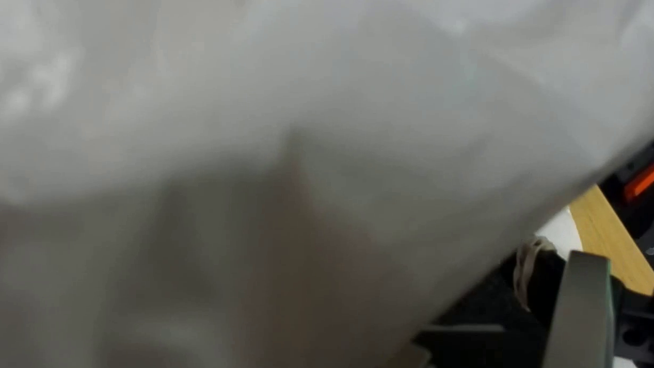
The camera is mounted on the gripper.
Which one is closer up, the surface at (614, 246) or the surface at (154, 58)?

The surface at (154, 58).

distance from camera to the surface at (576, 233)?

Around 0.205 m.

Is the camera more than 0.1 m away from the surface at (585, 240)? Reply YES or NO.

YES.

Can you tell how far the surface at (628, 266) is from the camera?

Around 0.215 m.

